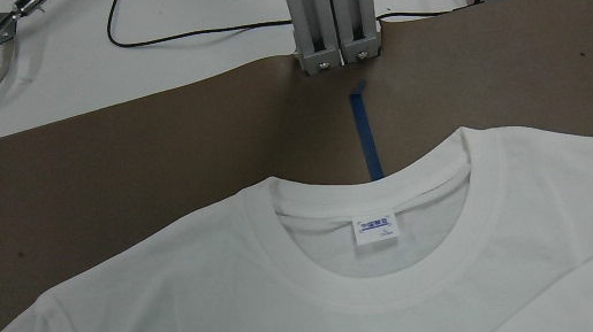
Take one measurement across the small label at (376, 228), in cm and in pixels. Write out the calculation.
Real span ≈ 3.1 cm
Endpoints: (355, 233), (396, 224)
Apparent span = √((396 − 355)² + (233 − 224)²) = 42 px
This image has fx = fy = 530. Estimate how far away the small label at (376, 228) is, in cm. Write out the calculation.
Depth = focal length × real span ÷ apparent span = 530 × 3.1 ÷ 42 = 39.1 cm
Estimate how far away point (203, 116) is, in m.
0.438
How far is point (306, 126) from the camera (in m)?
0.424
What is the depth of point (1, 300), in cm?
39.1
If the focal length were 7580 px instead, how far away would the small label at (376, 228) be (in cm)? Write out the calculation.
Depth = focal length × real span ÷ apparent span = 7580 × 3.1 ÷ 42 = 559.5 cm
